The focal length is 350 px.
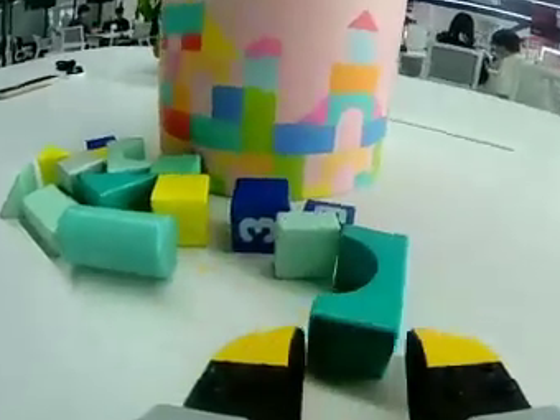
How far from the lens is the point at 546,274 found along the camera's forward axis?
0.531 feet

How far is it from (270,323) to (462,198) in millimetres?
193

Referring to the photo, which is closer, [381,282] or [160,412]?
[160,412]

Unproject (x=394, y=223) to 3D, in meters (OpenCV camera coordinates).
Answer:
(0.073, 0.009, 0.214)

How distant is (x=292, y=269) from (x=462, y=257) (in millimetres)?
101

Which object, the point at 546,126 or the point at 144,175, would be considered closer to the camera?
the point at 144,175

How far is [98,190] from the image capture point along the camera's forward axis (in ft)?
0.56

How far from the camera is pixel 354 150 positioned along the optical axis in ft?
0.76

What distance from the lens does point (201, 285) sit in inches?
6.24

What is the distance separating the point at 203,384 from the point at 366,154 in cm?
20.1

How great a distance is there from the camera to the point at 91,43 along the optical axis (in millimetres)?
5107

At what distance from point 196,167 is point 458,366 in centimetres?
17.6

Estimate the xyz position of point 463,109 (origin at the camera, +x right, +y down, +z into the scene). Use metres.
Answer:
(0.353, -0.193, 0.582)

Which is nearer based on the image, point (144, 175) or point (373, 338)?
point (373, 338)

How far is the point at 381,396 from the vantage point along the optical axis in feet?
0.36

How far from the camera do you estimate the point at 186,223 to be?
0.17 m

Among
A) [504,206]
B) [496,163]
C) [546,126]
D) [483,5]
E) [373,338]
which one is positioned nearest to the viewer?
[373,338]

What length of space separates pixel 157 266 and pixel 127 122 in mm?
289

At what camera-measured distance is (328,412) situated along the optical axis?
104 millimetres

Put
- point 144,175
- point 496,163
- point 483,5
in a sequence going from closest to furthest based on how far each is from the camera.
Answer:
point 144,175 → point 496,163 → point 483,5

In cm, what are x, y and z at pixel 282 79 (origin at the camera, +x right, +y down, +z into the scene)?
(0.0, -7.5, 19.0)

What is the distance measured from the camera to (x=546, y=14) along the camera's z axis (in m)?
2.08

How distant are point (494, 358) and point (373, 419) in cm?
4.8
